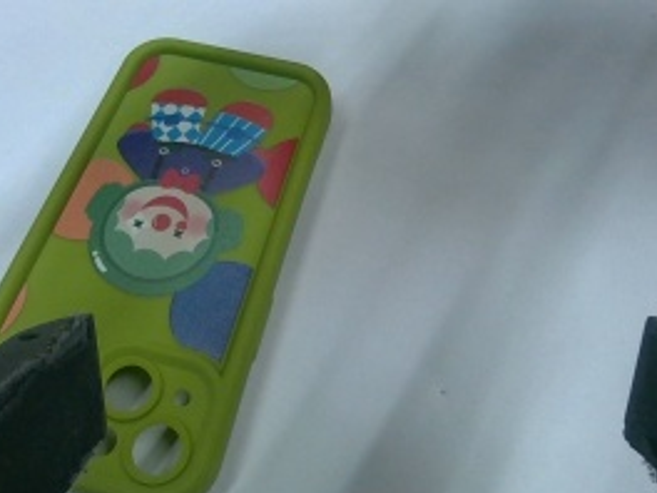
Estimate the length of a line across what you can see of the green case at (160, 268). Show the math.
Actual size ≈ 7.5 cm
Edges: (34, 228), (269, 303)
Size in the image = √((269 - 34)² + (303 - 228)²) = 247 px
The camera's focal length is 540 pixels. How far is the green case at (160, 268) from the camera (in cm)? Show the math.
Depth = focal length · actual size / size in the image = 540 · 7.5 / 247 = 16.4 cm
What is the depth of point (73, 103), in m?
0.198
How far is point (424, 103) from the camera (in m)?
0.198
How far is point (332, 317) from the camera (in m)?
0.164
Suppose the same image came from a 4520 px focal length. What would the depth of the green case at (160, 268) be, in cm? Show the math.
Depth = focal length · actual size / size in the image = 4520 · 7.5 / 247 = 137.2 cm
